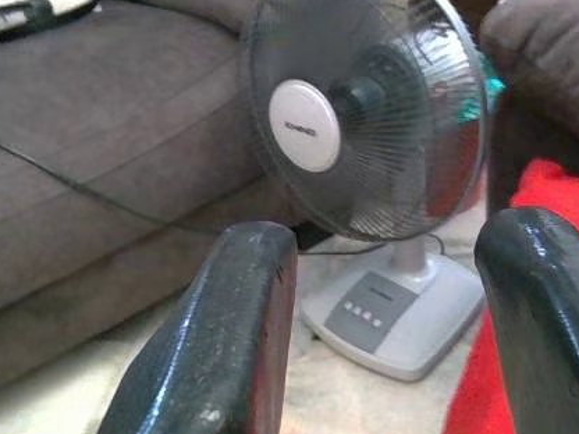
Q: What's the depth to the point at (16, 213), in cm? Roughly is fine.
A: Roughly 66 cm.
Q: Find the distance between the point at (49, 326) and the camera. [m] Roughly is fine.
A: Roughly 0.78 m.
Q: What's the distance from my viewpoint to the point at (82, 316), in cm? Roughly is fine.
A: Roughly 80 cm.
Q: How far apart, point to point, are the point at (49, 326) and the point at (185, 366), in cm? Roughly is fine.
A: Roughly 79 cm.
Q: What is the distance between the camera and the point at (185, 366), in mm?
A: Roughly 62 mm.
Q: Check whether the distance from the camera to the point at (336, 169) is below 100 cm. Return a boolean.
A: True
